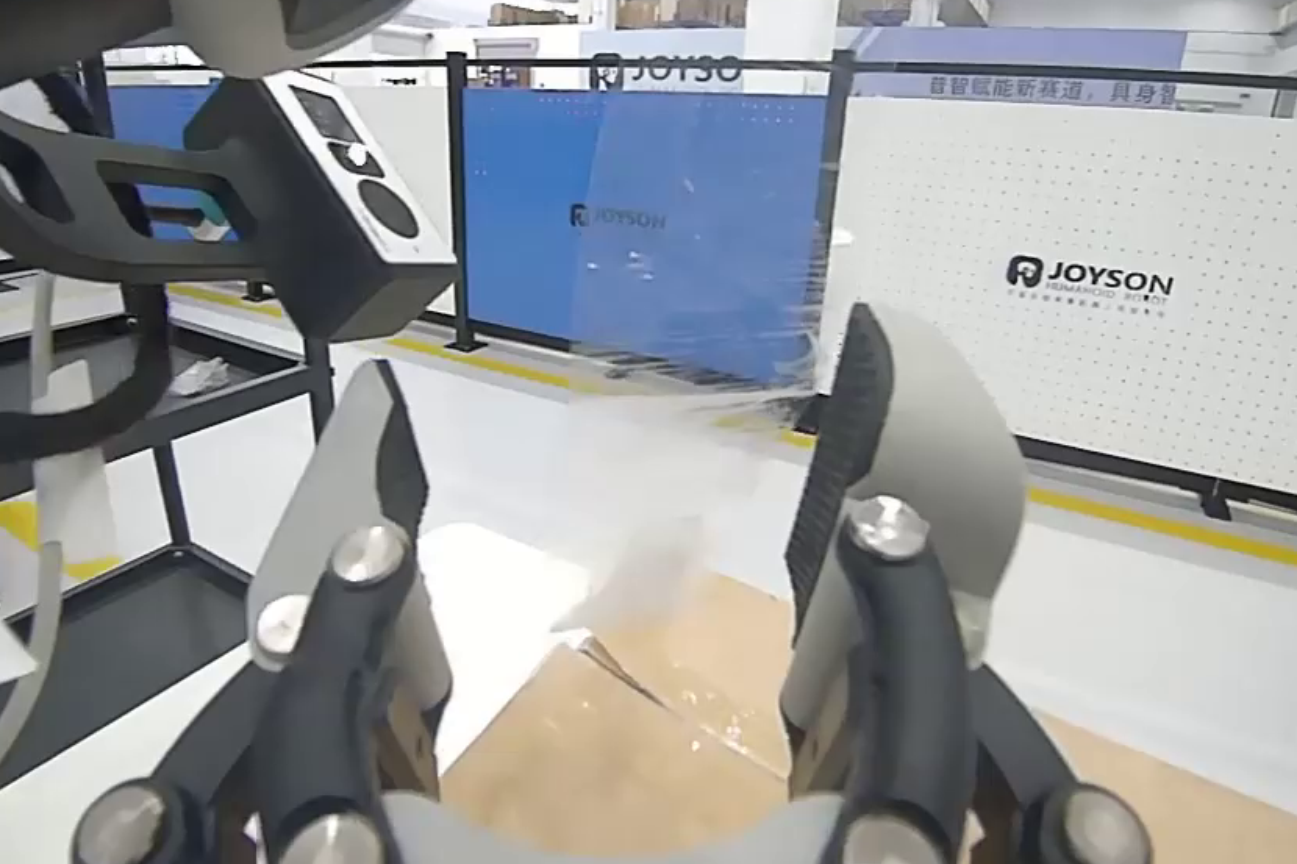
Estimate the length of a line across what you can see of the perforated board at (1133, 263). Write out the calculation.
Physical size ≈ 95.1 cm
Edges: (1103, 452), (1158, 112)
Size in the image = √((1158 − 1103)² + (452 − 112)²) = 344 px
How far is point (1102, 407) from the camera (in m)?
2.14
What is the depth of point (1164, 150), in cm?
190.1
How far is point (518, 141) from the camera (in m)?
2.88
